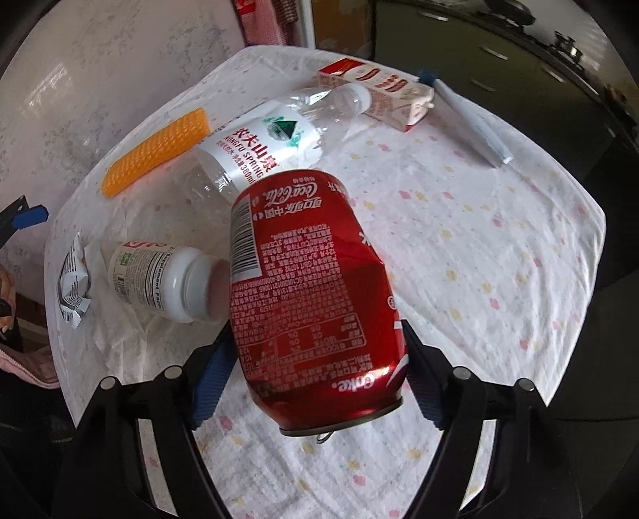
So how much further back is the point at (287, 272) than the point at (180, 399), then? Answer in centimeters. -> 2.9
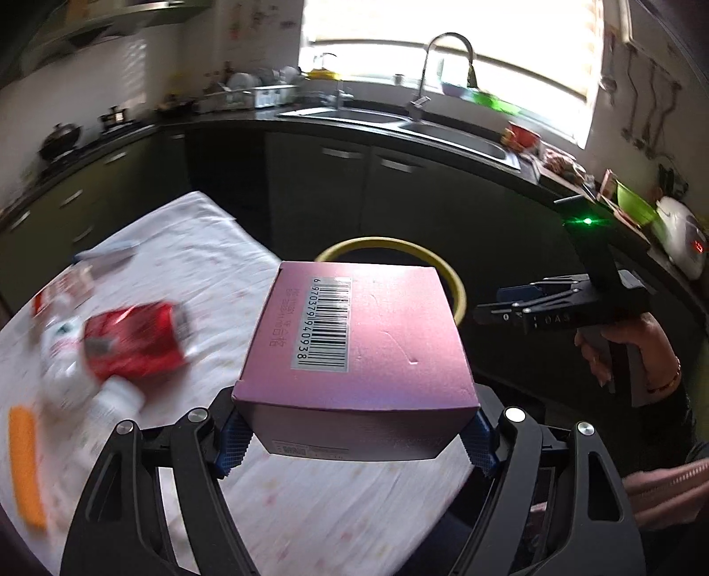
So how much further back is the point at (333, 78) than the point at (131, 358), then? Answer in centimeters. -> 86.0
